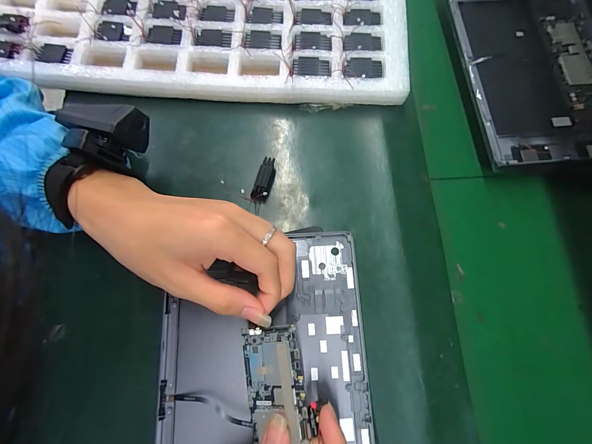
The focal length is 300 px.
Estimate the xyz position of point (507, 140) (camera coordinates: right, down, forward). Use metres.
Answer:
(0.216, -0.083, 0.305)

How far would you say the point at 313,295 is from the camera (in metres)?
0.259

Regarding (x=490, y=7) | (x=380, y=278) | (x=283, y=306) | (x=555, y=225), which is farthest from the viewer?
(x=490, y=7)

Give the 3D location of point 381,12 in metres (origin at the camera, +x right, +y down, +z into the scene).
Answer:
(0.095, -0.234, 0.333)

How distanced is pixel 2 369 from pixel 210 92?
31.9 cm

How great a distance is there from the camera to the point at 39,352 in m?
0.269

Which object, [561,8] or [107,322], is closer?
[107,322]

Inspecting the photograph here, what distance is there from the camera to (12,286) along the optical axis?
27.1 cm

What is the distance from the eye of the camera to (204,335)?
0.836ft

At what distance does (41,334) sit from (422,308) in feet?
1.143

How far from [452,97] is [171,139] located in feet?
1.017

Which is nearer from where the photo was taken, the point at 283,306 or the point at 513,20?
the point at 283,306

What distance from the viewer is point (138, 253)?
20.4 centimetres

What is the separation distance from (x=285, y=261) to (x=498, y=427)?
0.241 metres

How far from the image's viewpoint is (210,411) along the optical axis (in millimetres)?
242

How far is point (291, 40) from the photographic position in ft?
1.059

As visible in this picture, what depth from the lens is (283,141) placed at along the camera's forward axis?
0.321 meters

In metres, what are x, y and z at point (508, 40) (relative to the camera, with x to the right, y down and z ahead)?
(0.240, -0.205, 0.337)

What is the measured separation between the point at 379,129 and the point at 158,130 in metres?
0.237

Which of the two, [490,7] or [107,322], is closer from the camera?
[107,322]

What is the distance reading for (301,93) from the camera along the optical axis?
311 mm

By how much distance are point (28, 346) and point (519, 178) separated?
505mm

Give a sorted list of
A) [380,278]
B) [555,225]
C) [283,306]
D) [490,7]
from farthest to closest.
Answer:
1. [490,7]
2. [555,225]
3. [380,278]
4. [283,306]
